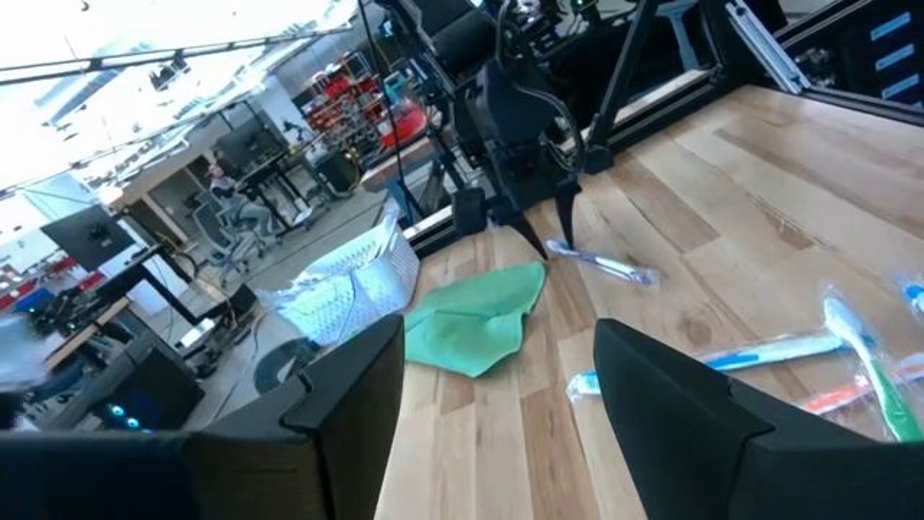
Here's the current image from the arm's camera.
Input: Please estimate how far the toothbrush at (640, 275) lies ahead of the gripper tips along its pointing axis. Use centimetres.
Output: Estimated 32.1 cm.
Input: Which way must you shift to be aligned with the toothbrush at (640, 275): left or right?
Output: Right, I think.
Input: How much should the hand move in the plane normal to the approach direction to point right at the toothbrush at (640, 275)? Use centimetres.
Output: You'd move 15.7 cm to the right and 10.7 cm down.
